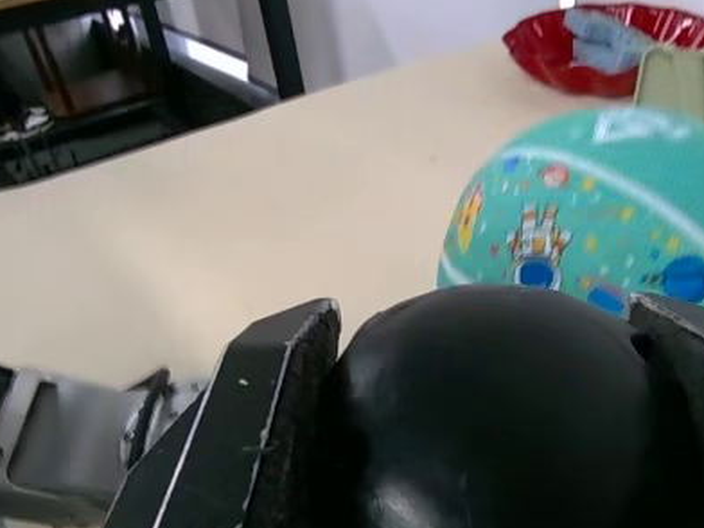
The surface at [532, 18] lies at roughly 0.78 meters from the camera.
The surface at [78, 484] has a depth from the camera of 0.28 meters.
The distance between the camera and the surface at [546, 498] comes out to 0.07 meters.
Measured from the camera, the surface at [151, 290] is 0.54 meters away.
Of the surface at [579, 263] and the surface at [625, 458], the more distant from the viewpoint is the surface at [579, 263].
The surface at [546, 498] and the surface at [151, 290] are 0.51 meters apart.
